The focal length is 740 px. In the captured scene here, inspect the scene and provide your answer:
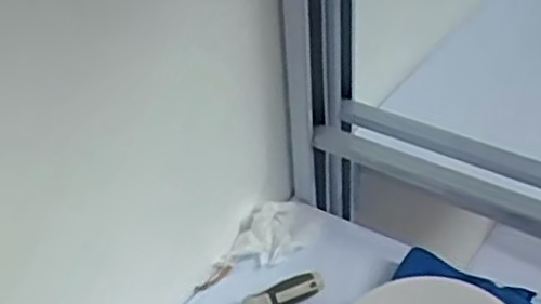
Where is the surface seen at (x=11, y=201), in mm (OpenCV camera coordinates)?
(-324, 63, 952)

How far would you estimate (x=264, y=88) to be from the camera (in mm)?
918

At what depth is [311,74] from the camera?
0.900m

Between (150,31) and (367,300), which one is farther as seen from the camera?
(150,31)

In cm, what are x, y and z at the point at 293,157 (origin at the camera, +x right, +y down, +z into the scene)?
(3.0, 0.7, 96.0)

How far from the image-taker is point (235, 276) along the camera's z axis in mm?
859

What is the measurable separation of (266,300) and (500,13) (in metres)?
0.743

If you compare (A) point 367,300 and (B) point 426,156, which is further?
(B) point 426,156

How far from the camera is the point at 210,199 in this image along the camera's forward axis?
3.282 feet

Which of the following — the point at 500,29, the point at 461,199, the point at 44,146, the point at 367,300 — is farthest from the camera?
the point at 500,29

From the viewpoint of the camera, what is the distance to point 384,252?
0.893 metres

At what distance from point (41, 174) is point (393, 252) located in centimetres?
45.3

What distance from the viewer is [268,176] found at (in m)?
0.976

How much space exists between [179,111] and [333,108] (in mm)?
195

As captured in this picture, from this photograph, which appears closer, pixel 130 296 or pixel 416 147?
pixel 416 147

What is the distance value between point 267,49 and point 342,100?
0.129m

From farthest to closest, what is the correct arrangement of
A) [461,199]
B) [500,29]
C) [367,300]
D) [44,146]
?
[500,29]
[44,146]
[461,199]
[367,300]

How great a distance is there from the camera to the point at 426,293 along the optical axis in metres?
0.706

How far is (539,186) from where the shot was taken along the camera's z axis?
805 millimetres

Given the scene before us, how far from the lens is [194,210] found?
39.62 inches

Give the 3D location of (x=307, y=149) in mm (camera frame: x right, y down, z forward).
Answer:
(48, -3, 955)

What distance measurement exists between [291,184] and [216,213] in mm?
112

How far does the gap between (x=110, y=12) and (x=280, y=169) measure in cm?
28.5
